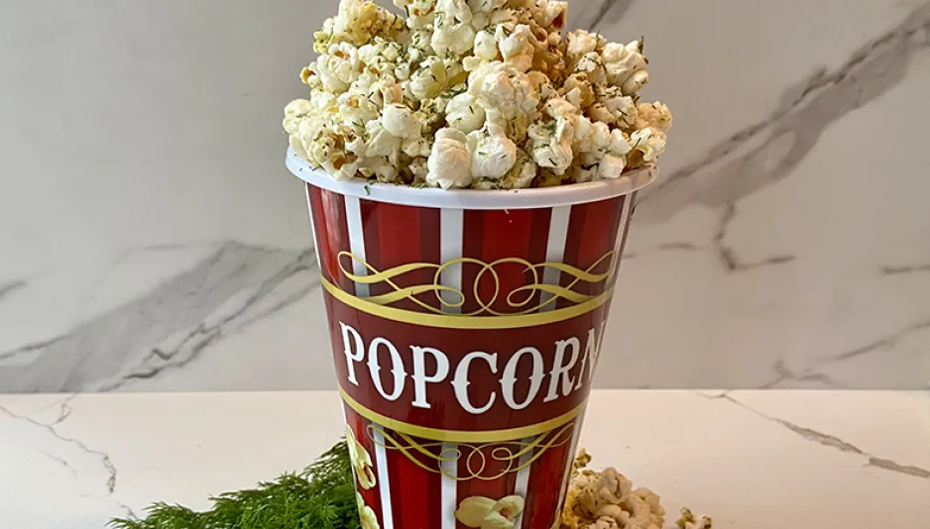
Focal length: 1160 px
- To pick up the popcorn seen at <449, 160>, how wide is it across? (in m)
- roughly 0.017 m
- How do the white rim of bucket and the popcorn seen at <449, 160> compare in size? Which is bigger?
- the white rim of bucket
